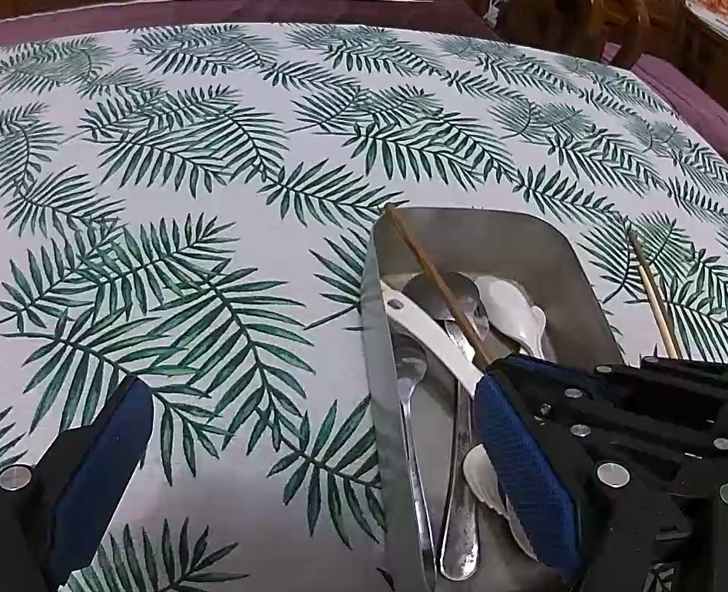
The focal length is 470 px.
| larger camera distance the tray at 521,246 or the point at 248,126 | The point at 248,126 |
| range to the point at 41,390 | 20.8 cm |
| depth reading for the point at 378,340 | 22.4 cm |
